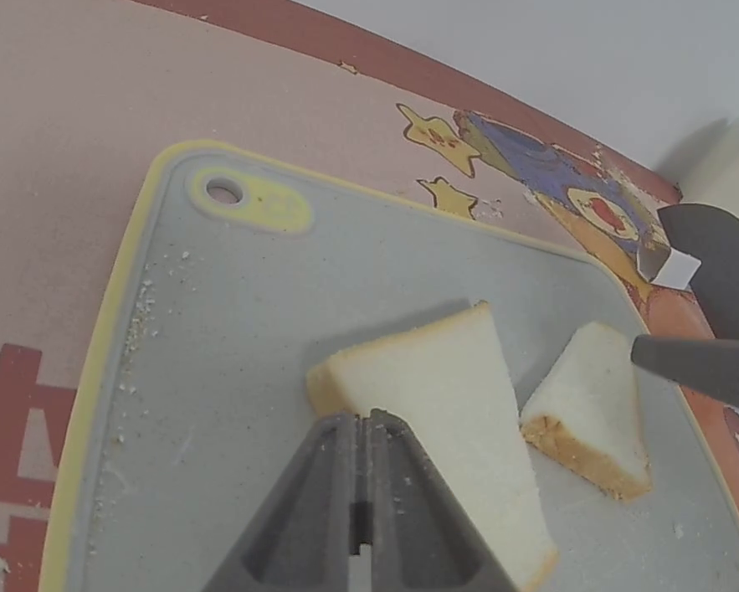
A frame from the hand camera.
Give me the depth of the spot at <464, 400>. (in inches)

4.6

Figure out whether the spot at <569, 417> or the spot at <534, 503> is nearer the camera.

spot at <534, 503>

what is distance of the spot at <369, 118> to the camera
(in inches)

9.0

Please determine how far apart the spot at <369, 118> and the spot at <534, 503> are. (in inches)

7.8

Using depth, how far is the spot at <569, 417> from the spot at <719, 93>? (in inches)

23.9

